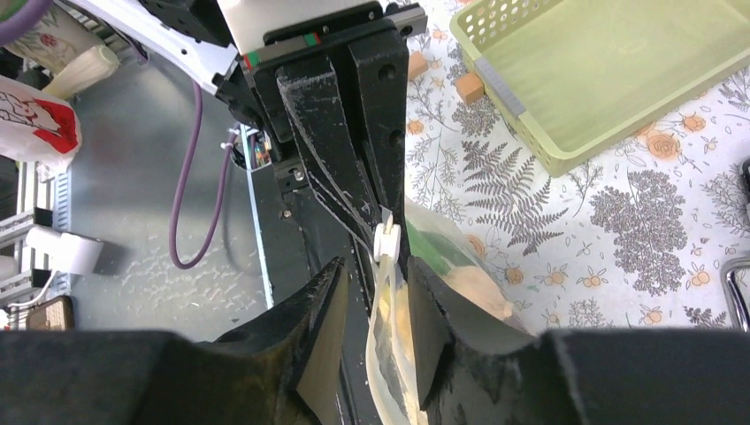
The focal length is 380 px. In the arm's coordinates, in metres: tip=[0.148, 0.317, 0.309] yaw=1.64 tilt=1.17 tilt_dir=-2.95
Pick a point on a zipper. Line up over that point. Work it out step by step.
Zipper: at (386, 252)
Where the gripper would land: (400, 276)
Error right in the picture ≈ -0.005 m
Error up in the picture ≈ 0.011 m
Picture right, in the arm's axes = (cos(yaw), sin(yaw)) = (cos(1.64), sin(1.64)) = (-0.069, 0.998)
Picture up, in the arm's axes = (-sin(yaw), cos(yaw)) = (-0.998, -0.069)
Move = error right × picture right + error up × picture up = -0.005 × (-0.069, 0.998) + 0.011 × (-0.998, -0.069) = (-0.011, -0.006) m
Target = tip + move = (0.148, 0.317) + (-0.011, -0.006) = (0.137, 0.311) m
Length of the move = √((-0.011)² + (-0.006)²) = 0.013 m
Lined up before moving (within 0.02 m)? 0.013 < 0.02, so yes
